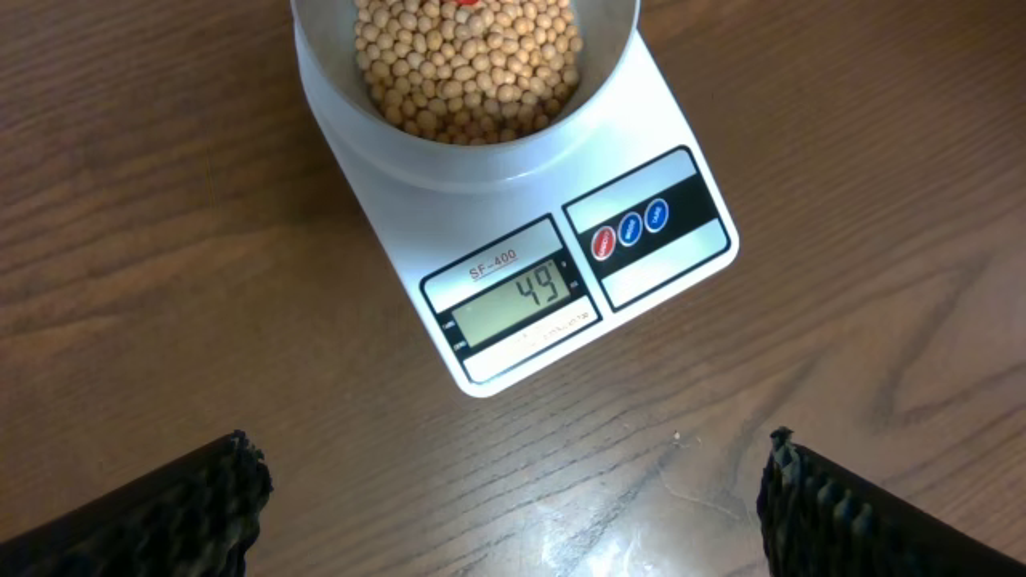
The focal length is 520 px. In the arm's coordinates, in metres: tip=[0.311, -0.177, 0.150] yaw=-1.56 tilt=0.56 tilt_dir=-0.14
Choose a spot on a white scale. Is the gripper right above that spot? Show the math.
White scale: at (536, 263)
Going straight down, the gripper lands at: (484, 392)
Gap right in the picture ≈ 0.022 m
Gap up in the picture ≈ 0.059 m
Picture right, in the arm's axes = (cos(yaw), sin(yaw)) = (cos(-1.56), sin(-1.56)) = (0.011, -1.000)
Picture up, in the arm's axes = (-sin(yaw), cos(yaw)) = (1.000, 0.011)
Move = gap right × picture right + gap up × picture up = 0.022 × (0.011, -1.000) + 0.059 × (1.000, 0.011) = (0.059, -0.021) m
New position = tip + move = (0.311, -0.177) + (0.059, -0.021) = (0.370, -0.198) m
Length of the move = √(0.059² + (-0.021)²) = 0.063 m
Lined up (within 0.02 m)? 0.063 ≥ 0.02, so no
